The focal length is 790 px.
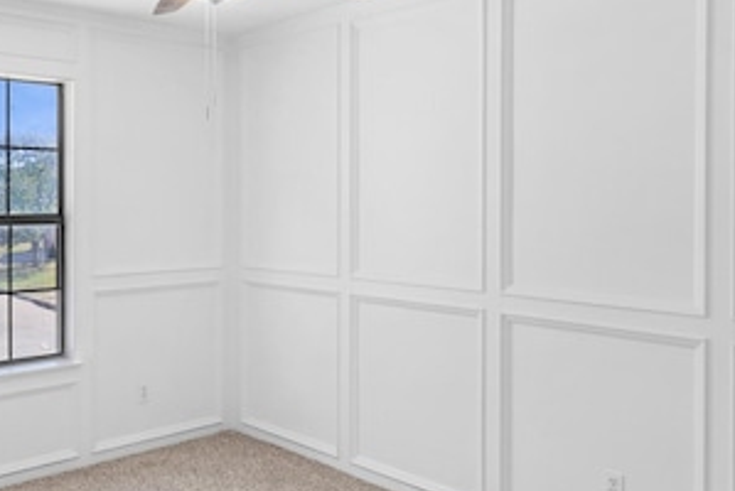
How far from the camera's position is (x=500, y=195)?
11.5ft

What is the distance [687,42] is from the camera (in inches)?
119

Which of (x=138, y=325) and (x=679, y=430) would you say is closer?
(x=679, y=430)

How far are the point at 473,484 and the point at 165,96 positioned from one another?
259cm

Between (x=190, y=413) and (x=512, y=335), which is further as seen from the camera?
(x=190, y=413)

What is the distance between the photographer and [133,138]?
4.22m

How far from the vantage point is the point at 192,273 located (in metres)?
4.55

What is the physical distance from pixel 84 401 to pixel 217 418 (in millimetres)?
930

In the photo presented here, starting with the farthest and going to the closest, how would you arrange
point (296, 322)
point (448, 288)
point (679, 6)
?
point (296, 322)
point (448, 288)
point (679, 6)

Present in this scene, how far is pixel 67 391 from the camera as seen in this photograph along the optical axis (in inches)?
156

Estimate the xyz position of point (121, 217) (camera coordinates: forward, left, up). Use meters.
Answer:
(4.19, 1.36, 0.16)

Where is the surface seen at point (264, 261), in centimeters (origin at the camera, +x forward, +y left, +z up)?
(458, 61, -9)

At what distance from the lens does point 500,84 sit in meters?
3.49

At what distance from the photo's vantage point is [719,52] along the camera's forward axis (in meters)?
2.93

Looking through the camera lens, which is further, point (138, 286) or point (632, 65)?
point (138, 286)

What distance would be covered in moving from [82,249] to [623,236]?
2577 millimetres

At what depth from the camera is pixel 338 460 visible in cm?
424

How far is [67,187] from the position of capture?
3.99 m

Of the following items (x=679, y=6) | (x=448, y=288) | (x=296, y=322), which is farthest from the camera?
(x=296, y=322)

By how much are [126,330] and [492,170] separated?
214 cm

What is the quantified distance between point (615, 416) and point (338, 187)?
1.71 metres

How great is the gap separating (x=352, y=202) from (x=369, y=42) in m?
0.81

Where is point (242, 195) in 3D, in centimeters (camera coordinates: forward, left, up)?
(469, 77, 31)
